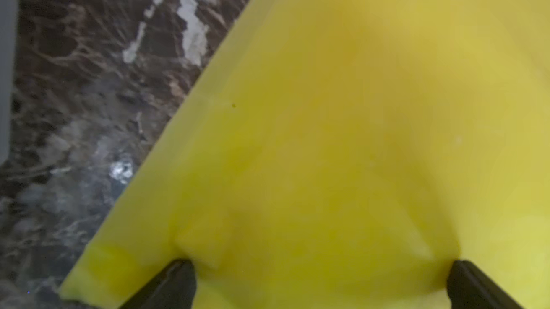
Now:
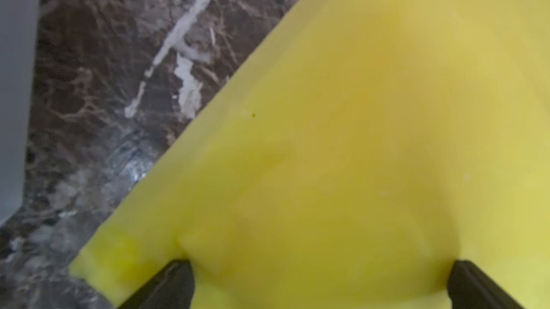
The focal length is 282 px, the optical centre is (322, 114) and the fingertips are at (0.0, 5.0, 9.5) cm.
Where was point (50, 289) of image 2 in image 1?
[43, 255]
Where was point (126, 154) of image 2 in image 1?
[125, 103]
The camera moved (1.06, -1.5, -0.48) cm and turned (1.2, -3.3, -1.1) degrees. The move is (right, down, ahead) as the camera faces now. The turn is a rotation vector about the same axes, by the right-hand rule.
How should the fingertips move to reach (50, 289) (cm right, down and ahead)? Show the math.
Same point in image 1: (43, 255)
Lens distortion: small
With the camera's turn undone = (43, 255) rotated by (-1.2, 3.3, 1.1) degrees = (68, 250)
Shift in y = 250 - 289 = -39 px
Pixels from centre = 250 - 114 = 136 px
Depth = (focal length × move down - pixels from centre × move ahead) / shift = (282 × (-1.5) - 136 × (-0.48)) / (-39) = (-423 - (-65.28)) / (-39) = -357.72 / (-39) = 9.2 cm
Right of the camera ≈ -8.9 cm
Down from the camera ≈ 5.4 cm
From the fingertips = (right, down, depth) - fingertips = (-8.9, 5.4, 9.2) - (0.0, 5.0, 9.5) = (-8.9, 0.4, -0.3) cm
If I closed now, would that point be between the fingertips? no
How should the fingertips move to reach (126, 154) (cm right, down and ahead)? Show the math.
Same point in image 1: (125, 103)
Lens distortion: small
With the camera's turn undone = (125, 103) rotated by (-1.2, 3.3, 1.1) degrees = (149, 106)
Shift in y = 106 - 154 = -48 px
Pixels from centre = 106 - 114 = -8 px
Depth = (focal length × move down - pixels from centre × move ahead) / shift = (282 × (-1.5) - (-8) × (-0.48)) / (-48) = (-423 - 3.84) / (-48) = -426.84 / (-48) = 8.9 cm
Right of the camera = (x - centre x) × depth / focal length = (126 - 322) × 8.9 / 282 = -6.2 cm
Down from the camera = (y - centre y) × depth / focal length = (154 - 114) × 8.9 / 282 = 1.3 cm
From the fingertips = (right, down, depth) - fingertips = (-6.2, 1.3, 8.9) - (0.0, 5.0, 9.5) = (-6.2, -3.7, -0.6) cm
If I closed now, would that point be between the fingertips? no
